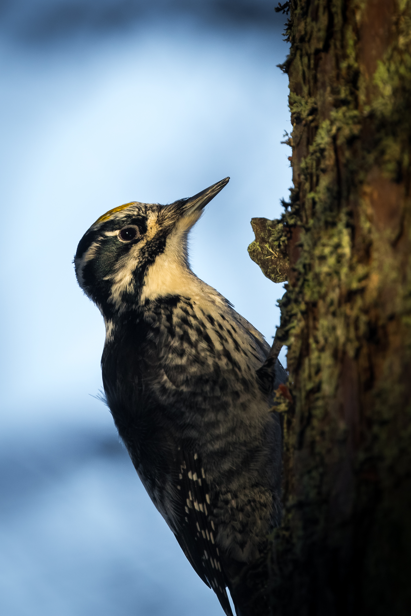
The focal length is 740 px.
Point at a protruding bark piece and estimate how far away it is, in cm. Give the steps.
Pixel: (269, 249)
Edges: (262, 218), (277, 281)
Span in pixels = √((277 − 262)² + (281 − 218)²) = 65 px
True span ≈ 3.0 cm
Distance from the camera = focal length × true span / span in pixels = 740 × 3.0 / 65 = 34.2 cm
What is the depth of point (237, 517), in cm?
34.7
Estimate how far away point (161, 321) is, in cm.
36.0
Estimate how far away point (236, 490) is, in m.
0.35
